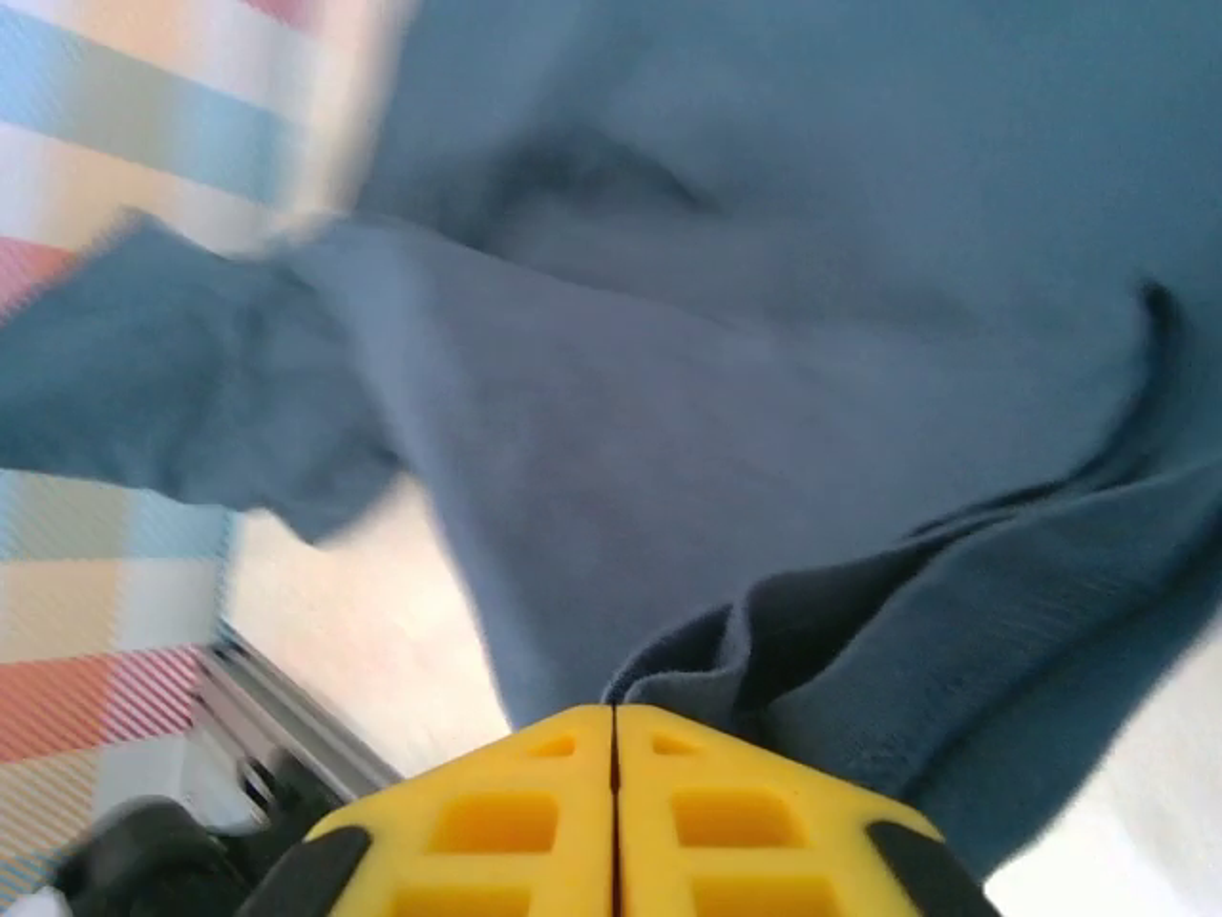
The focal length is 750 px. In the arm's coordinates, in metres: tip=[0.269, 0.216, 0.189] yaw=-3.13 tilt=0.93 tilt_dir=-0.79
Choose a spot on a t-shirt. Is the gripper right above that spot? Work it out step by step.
T-shirt: pixel (764, 287)
Spot straight below the gripper: (1027, 644)
Gap right in the image ≈ -0.080 m
Gap up in the image ≈ 0.132 m
Image right, in the arm's axes = (cos(yaw), sin(yaw)) = (cos(-3.13), sin(-3.13)) = (-1.000, -0.012)
Image up, in the arm's axes = (-sin(yaw), cos(yaw)) = (0.012, -1.000)
Move = gap right × image right + gap up × image up = -0.080 × (-1.000, -0.012) + 0.132 × (0.012, -1.000) = (0.082, -0.131) m
New position = tip + move = (0.269, 0.216) + (0.082, -0.131) = (0.351, 0.085) m
Length of the move = √(0.082² + (-0.131)²) = 0.155 m
Lined up (within 0.02 m)? 0.155 ≥ 0.02, so no
